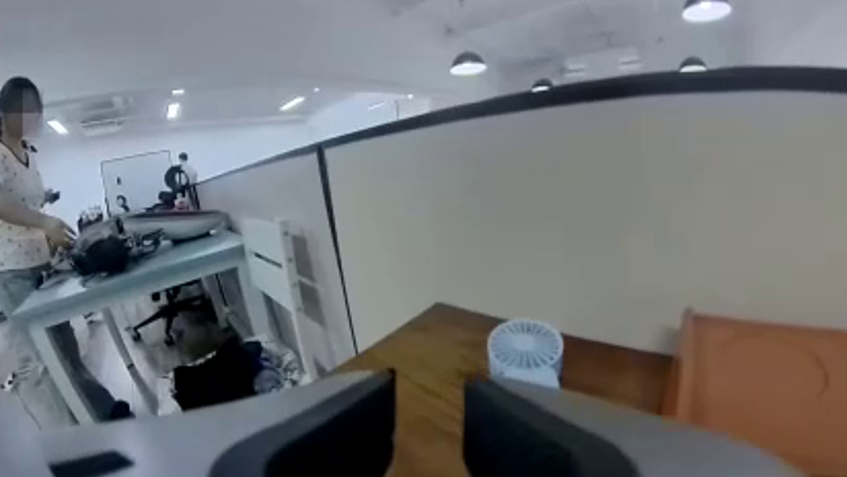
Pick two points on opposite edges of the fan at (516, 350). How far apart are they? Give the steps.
Physical span ≈ 6.7 cm
Endpoints: (488, 347), (562, 357)
Span in pixels = sqrt((562 - 488)^2 + (357 - 347)^2) = 75 px
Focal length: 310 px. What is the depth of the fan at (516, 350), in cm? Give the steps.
Distance from the camera = focal length * physical span / span in pixels = 310 * 6.7 / 75 = 27.7 cm
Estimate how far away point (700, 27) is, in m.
3.334
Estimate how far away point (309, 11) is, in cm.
342.7
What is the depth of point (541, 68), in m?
5.439
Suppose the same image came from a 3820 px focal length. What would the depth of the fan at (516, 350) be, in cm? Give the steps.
Distance from the camera = focal length * physical span / span in pixels = 3820 * 6.7 / 75 = 341.3 cm
